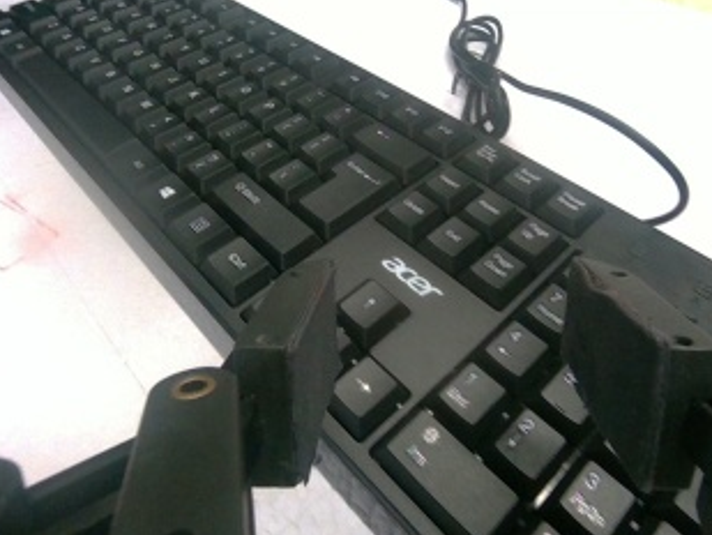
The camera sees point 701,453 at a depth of 6.4 centimetres.
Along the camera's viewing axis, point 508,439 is 12.2 centimetres out.
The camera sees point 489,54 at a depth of 27.0 centimetres.
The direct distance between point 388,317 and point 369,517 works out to 5.4 centimetres.
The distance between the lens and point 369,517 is 12.6 centimetres.
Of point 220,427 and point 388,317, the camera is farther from point 388,317.
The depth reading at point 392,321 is 15.1 centimetres.
